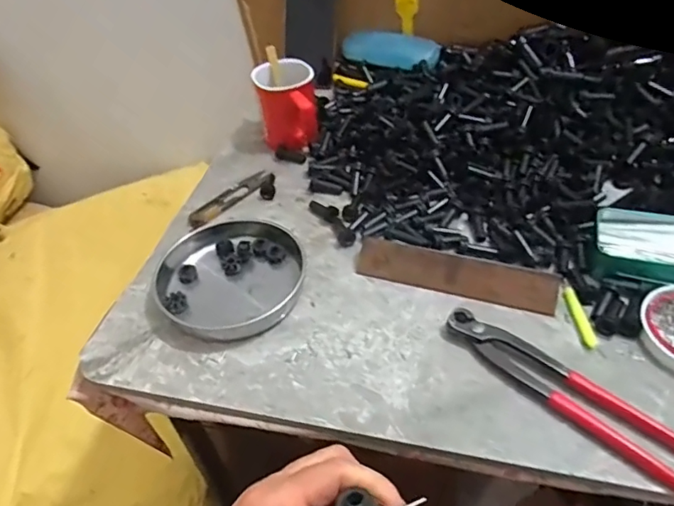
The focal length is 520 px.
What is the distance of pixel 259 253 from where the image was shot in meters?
0.549

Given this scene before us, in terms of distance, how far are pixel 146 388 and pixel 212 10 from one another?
1.309 m

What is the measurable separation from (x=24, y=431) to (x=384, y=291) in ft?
2.394

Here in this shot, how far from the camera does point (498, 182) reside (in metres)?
0.590

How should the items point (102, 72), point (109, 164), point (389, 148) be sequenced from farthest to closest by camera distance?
1. point (109, 164)
2. point (102, 72)
3. point (389, 148)

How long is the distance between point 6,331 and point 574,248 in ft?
3.101

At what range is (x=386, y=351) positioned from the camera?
45.2 centimetres

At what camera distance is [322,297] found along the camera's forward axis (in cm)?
50.4

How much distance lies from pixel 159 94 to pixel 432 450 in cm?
142.8

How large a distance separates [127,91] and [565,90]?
1.241 metres

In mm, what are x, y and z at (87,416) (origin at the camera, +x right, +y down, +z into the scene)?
(-411, 268, 863)

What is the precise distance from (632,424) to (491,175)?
0.300 metres

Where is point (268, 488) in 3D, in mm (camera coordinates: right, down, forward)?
(-34, 116, 259)

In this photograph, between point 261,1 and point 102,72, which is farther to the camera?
point 102,72

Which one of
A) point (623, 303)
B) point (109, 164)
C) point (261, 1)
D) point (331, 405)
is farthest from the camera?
point (109, 164)

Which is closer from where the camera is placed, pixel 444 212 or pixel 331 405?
pixel 331 405

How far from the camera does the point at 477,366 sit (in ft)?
1.429

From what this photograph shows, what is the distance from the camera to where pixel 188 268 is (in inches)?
20.85

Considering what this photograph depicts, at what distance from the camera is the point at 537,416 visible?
398 mm

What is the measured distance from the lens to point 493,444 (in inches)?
15.22

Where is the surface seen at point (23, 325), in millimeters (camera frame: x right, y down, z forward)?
(-565, 131, 944)

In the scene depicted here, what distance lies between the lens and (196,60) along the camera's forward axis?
153.8 centimetres

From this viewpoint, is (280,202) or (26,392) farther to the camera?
(26,392)
